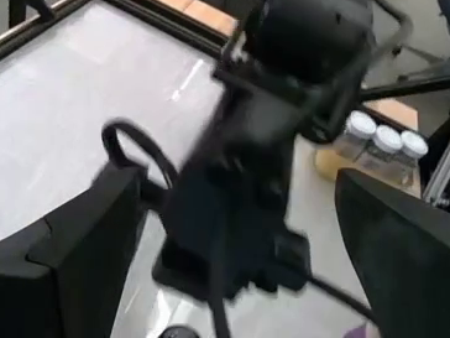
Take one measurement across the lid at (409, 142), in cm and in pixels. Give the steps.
True span ≈ 4.5 cm
Edges: (401, 134), (423, 155)
Apparent span = √((423 - 401)² + (155 - 134)²) = 30 px
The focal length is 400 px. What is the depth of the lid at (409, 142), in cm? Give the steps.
Depth = focal length × true span / apparent span = 400 × 4.5 / 30 = 60.0 cm
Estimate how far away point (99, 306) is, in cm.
7.7
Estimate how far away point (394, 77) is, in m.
2.710
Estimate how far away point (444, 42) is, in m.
3.367
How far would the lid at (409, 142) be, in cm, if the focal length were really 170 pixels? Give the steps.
Depth = focal length × true span / apparent span = 170 × 4.5 / 30 = 25.5 cm
